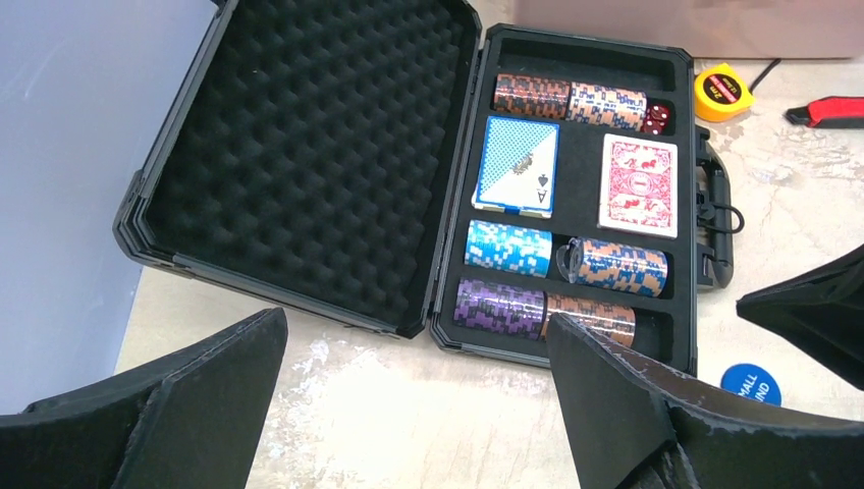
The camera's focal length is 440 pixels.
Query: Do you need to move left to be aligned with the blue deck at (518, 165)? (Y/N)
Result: N
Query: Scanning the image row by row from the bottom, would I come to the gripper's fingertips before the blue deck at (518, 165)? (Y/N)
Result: Y
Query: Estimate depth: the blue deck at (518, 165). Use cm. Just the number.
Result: 39.8
